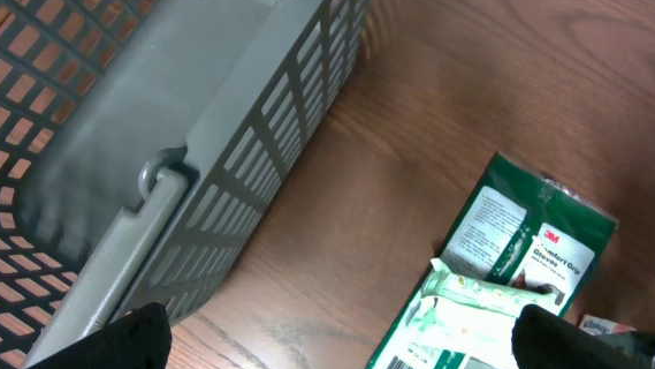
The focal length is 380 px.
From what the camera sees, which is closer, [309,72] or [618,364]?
[618,364]

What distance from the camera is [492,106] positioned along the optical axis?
420mm

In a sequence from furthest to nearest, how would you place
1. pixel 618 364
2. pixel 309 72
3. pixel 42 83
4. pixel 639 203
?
pixel 639 203 > pixel 42 83 > pixel 309 72 > pixel 618 364

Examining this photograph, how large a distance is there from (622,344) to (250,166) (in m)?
0.277

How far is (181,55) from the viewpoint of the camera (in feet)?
1.402

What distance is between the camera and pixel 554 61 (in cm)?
42.8

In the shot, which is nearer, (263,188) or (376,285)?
(263,188)

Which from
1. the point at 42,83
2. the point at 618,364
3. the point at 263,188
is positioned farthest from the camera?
the point at 42,83

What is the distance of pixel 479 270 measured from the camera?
14.53 inches

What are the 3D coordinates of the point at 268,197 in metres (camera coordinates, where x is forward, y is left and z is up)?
(0.344, 0.054, -0.012)

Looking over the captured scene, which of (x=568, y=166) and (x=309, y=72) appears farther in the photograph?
(x=568, y=166)

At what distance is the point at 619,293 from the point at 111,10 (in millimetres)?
605

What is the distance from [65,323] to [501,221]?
0.366 meters

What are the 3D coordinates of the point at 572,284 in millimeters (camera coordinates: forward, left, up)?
(363, -246, -100)

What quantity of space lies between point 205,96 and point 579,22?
0.446m

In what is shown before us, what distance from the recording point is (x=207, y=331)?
1.257 feet

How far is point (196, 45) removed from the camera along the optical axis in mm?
429

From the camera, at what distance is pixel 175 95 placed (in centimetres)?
41.7

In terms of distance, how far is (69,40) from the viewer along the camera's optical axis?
362 millimetres

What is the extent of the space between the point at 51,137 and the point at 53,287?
16.2 cm

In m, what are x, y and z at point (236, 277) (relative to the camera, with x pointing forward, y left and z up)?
(0.392, 0.095, -0.097)

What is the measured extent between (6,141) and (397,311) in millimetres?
424

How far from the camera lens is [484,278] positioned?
367 mm
